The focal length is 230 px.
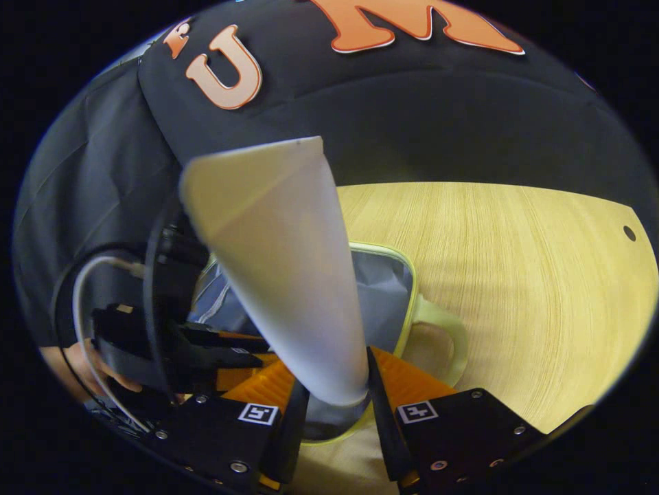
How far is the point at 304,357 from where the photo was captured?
7.5 cm

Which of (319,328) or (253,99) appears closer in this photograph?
(319,328)

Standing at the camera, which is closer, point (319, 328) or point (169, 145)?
point (319, 328)

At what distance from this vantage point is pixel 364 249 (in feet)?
0.91

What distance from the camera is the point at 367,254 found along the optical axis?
279 millimetres

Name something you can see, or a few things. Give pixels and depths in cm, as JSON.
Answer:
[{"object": "white tube", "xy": [277, 255], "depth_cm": 5.9}]

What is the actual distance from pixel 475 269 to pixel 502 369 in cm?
16.4

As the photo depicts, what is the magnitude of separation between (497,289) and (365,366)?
0.771 feet

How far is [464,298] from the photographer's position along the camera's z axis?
23.9 cm

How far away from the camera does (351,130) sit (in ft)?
1.37

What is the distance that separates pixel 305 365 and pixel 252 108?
60.4 cm

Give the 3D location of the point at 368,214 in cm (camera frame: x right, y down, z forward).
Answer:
(8.2, -7.8, 45.6)

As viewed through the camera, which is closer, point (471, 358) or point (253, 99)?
point (471, 358)

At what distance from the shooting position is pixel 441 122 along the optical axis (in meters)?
0.32

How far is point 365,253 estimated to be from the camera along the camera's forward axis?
0.28 meters

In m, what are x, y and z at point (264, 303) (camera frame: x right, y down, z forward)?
(-0.020, 0.019, 0.063)

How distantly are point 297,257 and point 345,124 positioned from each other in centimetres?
46.2

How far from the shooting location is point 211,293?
388 mm
